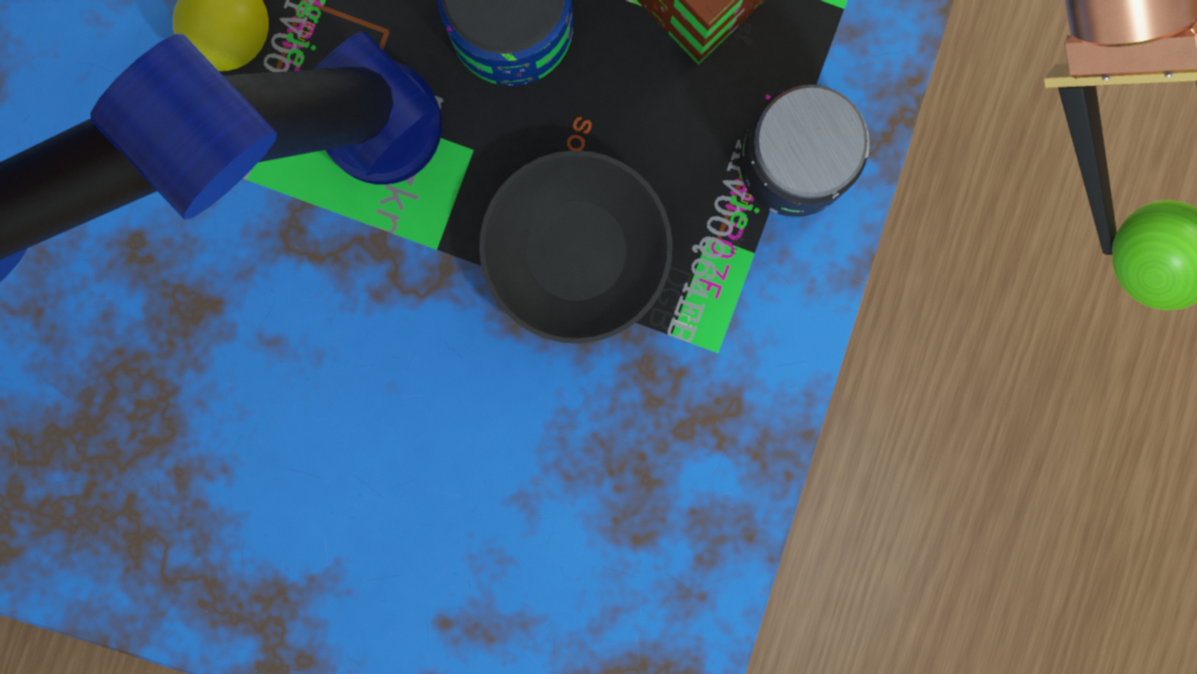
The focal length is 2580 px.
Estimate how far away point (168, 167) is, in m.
1.109
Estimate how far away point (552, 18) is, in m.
1.431
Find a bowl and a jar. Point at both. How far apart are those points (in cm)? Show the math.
Bowl: at (575, 246), depth ≈ 156.2 cm
Jar: at (804, 150), depth ≈ 144.1 cm
Gap in the image plane ≈ 13.8 cm
Depth gap = 156.2 − 144.1 = 12.1 cm
Distance = √(gap in the image plane² + depth gap²) = √(13.8² + 12.1²) = 18.4 cm
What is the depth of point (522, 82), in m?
1.553
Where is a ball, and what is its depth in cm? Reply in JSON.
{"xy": [223, 29], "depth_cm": 151.5}
